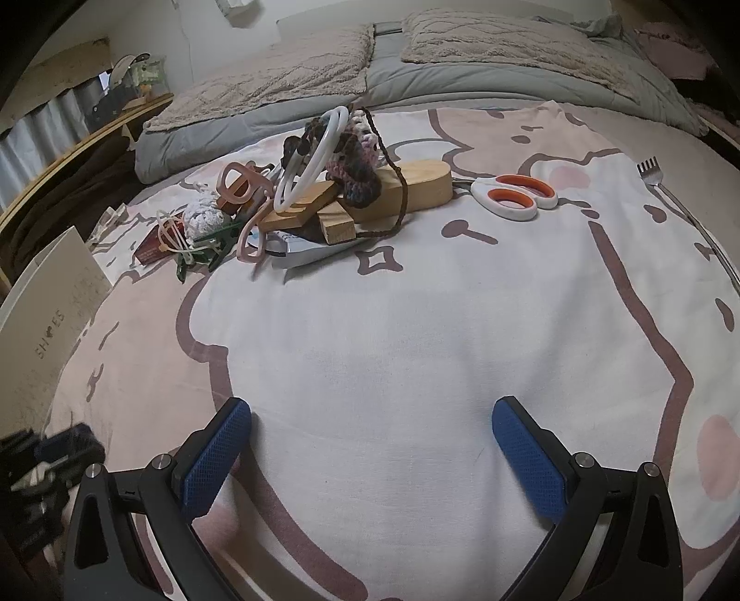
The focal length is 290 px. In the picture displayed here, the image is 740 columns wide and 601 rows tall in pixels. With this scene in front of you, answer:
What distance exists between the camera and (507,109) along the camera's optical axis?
1.034ft

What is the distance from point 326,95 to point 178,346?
2.193 feet

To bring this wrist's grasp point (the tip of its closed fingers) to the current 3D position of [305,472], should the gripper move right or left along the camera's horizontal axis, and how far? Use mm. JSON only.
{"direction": "left", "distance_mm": 26}

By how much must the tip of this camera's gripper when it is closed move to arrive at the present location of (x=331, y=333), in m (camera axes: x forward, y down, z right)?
(0.003, -0.029, -0.020)

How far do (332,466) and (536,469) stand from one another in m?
0.068

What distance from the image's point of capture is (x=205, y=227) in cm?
20.1

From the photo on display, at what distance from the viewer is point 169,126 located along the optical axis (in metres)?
0.531

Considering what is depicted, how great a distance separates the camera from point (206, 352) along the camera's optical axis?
141 millimetres

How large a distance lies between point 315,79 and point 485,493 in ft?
2.639

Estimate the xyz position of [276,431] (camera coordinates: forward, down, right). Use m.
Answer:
(0.104, 0.046, -0.038)

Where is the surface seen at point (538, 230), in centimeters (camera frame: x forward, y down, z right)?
(14.7, -5.3, 10.1)

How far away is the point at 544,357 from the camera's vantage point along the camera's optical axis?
99 millimetres

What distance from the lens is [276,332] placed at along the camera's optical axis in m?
0.139

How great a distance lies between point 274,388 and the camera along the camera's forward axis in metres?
0.118

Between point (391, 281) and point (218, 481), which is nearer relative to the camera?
point (218, 481)

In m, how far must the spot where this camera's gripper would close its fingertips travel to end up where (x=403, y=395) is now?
0.028

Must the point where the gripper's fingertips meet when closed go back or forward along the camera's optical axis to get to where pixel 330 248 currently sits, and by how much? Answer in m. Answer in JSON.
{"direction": "forward", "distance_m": 0.034}

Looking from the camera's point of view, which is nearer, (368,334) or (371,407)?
(371,407)

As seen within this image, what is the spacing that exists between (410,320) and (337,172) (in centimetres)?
11.2

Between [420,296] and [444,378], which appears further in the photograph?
[420,296]

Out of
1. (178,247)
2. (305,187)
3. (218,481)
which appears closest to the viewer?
(218,481)

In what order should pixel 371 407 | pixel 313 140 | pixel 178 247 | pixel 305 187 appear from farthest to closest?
pixel 178 247, pixel 313 140, pixel 305 187, pixel 371 407

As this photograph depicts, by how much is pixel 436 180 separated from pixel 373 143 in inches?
2.03

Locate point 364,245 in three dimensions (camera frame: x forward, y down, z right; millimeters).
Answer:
(172, -44, -5)

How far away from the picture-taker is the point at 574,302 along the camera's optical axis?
0.110 metres

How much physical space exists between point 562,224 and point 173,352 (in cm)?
25.9

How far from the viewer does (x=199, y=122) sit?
0.546m
